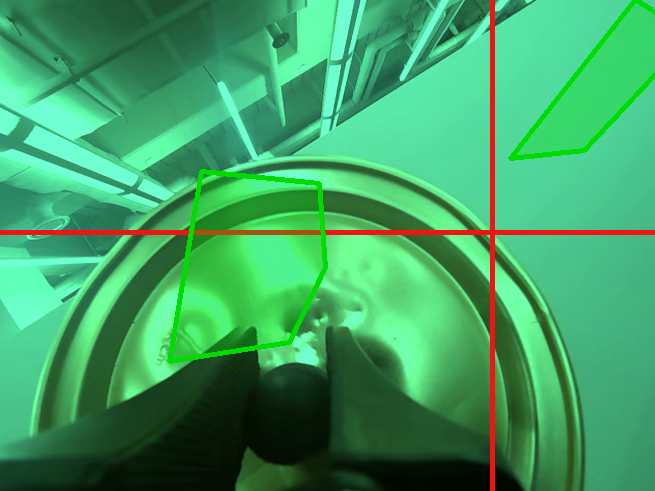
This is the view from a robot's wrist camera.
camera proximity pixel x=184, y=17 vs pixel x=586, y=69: Pixel x=586, y=69
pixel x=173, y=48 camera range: 189 centimeters
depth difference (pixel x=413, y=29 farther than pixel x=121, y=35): 117 centimeters
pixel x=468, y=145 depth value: 40 centimeters
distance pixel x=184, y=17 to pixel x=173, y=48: 18 centimeters
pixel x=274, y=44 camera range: 226 centimeters
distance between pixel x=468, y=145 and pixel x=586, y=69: 16 centimeters
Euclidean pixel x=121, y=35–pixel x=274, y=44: 85 centimeters
